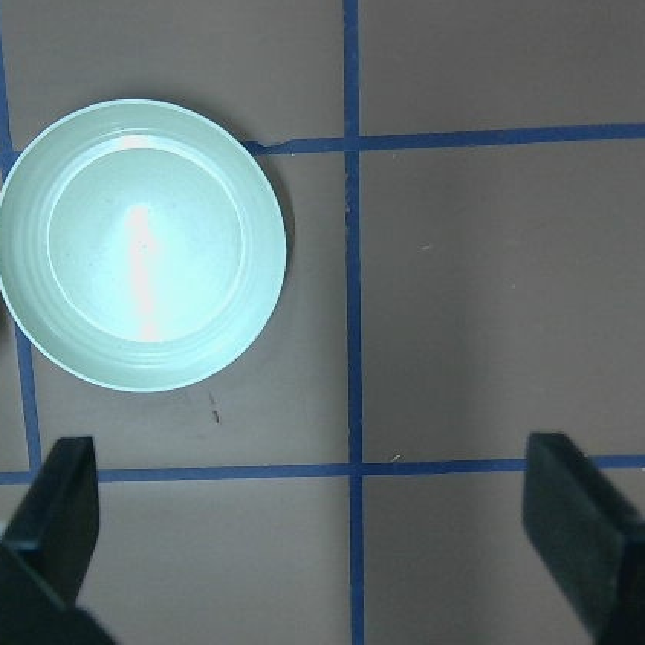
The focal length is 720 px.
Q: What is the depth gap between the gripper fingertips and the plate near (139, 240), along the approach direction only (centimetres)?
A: Approx. 34.0 centimetres.
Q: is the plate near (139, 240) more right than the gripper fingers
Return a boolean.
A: False
